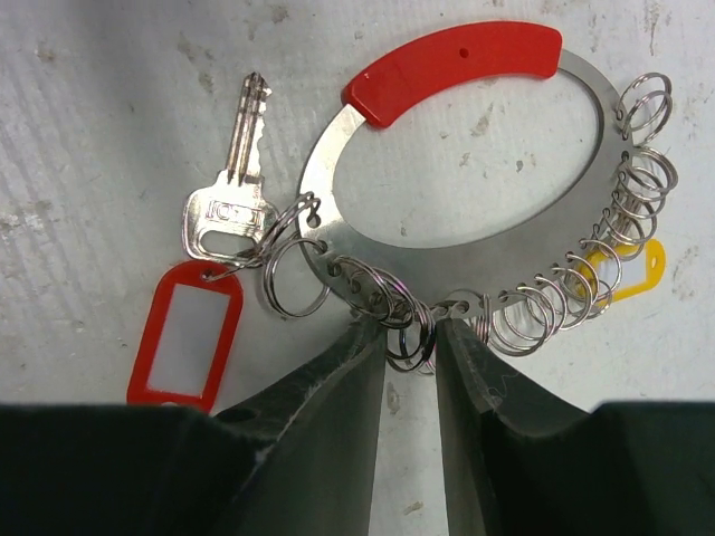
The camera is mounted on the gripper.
Applying a synthetic depth-of-field filter focused right near the lens, which would lose less detail, the yellow tag near x=631, y=274 or the small silver key near x=227, y=213?
=> the small silver key
If a function returns true when its first argument is nearer the camera, does `check(the yellow tag near x=631, y=274, the red plastic tag near x=187, y=336)` return true?
=> no
In a top-to-bottom list of what's in the photo, would the small silver key near x=227, y=213 be placed ahead of the red plastic tag near x=187, y=336?
=> yes
If you cut out the yellow tag near x=631, y=274 and the red plastic tag near x=187, y=336 and pasted them in a row reversing their left-to-right order, which would be leftmost, the yellow tag near x=631, y=274 or the red plastic tag near x=187, y=336?
=> the yellow tag
If a pointer landed on the small silver key near x=227, y=213 when it was meant for the yellow tag near x=631, y=274, which direction would correct it, left or right?
=> right
If the photo were read like a map with north at the top, which of the small silver key near x=227, y=213 or the red plastic tag near x=187, y=336 would be further south?
=> the red plastic tag
